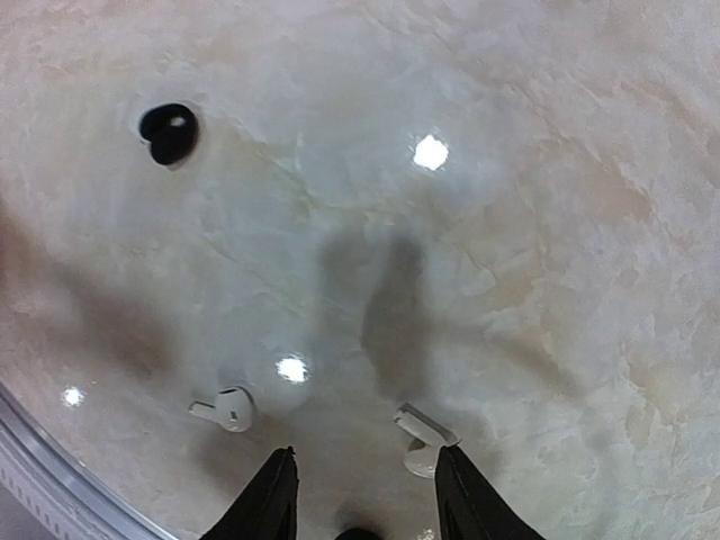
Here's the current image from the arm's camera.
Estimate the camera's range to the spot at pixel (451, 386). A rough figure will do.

0.14m

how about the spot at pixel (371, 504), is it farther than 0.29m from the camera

no

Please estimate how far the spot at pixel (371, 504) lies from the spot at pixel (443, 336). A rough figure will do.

0.09m

